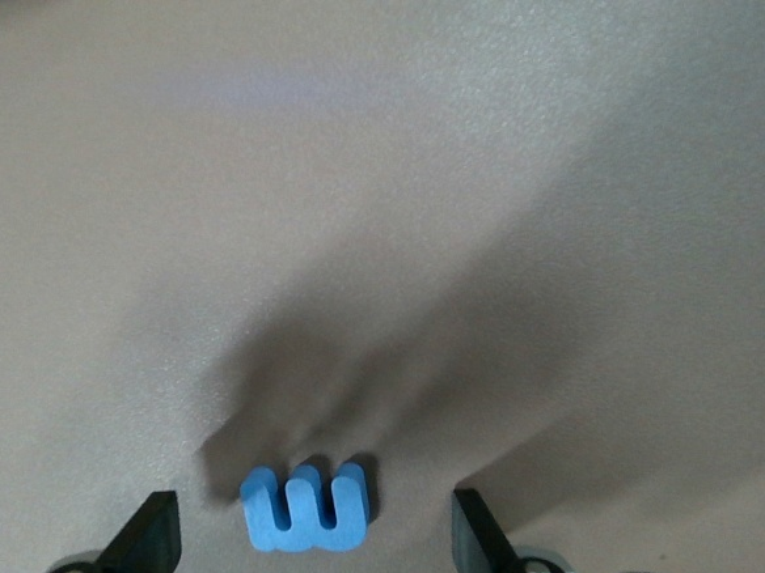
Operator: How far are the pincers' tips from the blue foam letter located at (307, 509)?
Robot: Approx. 0.8 in.
